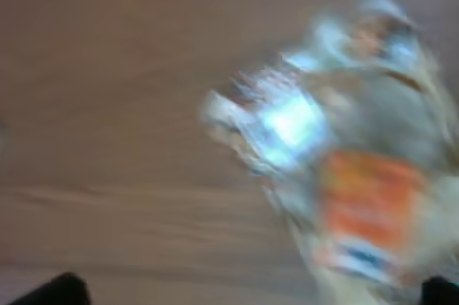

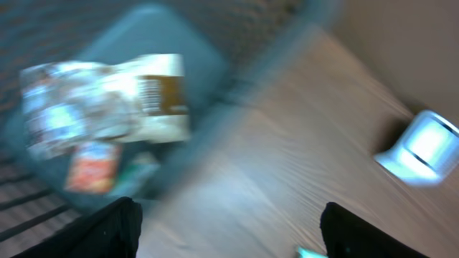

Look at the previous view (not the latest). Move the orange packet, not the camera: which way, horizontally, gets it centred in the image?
left
